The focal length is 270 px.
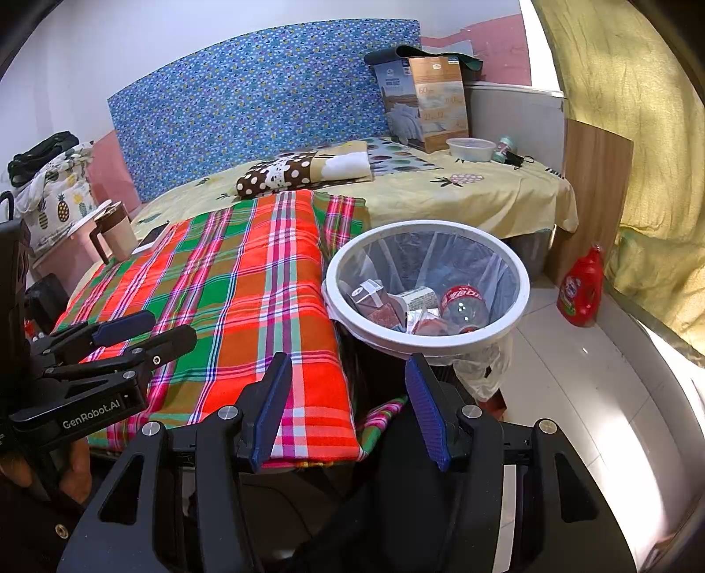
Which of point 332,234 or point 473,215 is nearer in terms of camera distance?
point 332,234

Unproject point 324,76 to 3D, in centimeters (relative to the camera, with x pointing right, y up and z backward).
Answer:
(-11.2, 119.7, -115.8)

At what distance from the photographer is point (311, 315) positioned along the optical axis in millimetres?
265

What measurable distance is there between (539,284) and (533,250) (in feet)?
0.576

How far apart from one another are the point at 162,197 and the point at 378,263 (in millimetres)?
1465

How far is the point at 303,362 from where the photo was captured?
0.725 ft

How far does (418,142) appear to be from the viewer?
45.40 inches

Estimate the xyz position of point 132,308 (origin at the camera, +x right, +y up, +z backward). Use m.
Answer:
(-0.331, -0.025, -0.329)

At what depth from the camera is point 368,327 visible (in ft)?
0.795

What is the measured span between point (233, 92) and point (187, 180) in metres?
0.592

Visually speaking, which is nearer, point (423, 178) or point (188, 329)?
point (188, 329)

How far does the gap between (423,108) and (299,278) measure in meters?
1.145

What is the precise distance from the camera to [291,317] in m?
0.264

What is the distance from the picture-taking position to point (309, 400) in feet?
0.628

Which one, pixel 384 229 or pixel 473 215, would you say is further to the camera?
pixel 473 215

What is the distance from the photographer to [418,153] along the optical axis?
44.19 inches

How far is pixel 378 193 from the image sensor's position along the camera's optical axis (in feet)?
2.377

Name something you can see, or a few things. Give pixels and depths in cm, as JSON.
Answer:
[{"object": "white-rimmed lined bin", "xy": [520, 282], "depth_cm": 25.3}, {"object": "red-labelled plastic bottle", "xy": [463, 304], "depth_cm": 29.2}]
